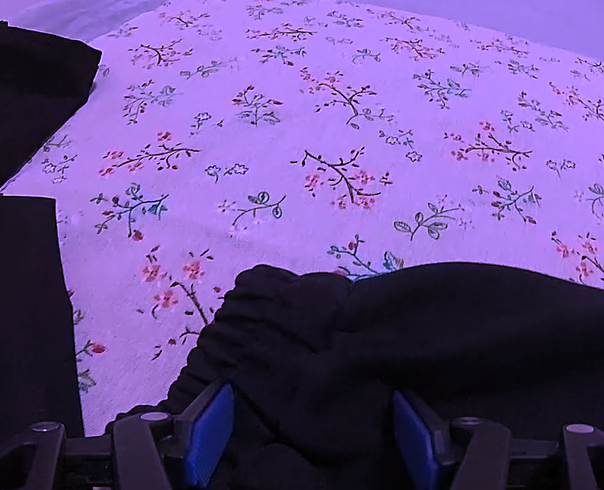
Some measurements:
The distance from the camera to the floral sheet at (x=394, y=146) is 29.1 centimetres.
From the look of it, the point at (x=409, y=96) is 33.3 centimetres from the camera.
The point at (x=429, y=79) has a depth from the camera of 35.3 centimetres.
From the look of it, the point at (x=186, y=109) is 31.3 centimetres from the camera.
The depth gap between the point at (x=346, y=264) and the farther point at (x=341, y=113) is 8.6 centimetres.
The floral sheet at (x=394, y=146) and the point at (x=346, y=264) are 10.1 centimetres apart.
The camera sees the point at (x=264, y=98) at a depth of 32.0 centimetres.
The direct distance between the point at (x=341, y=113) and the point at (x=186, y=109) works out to 10.1 centimetres.
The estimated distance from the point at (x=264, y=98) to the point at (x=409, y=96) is 10.0 centimetres.
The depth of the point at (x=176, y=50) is 37.7 centimetres.
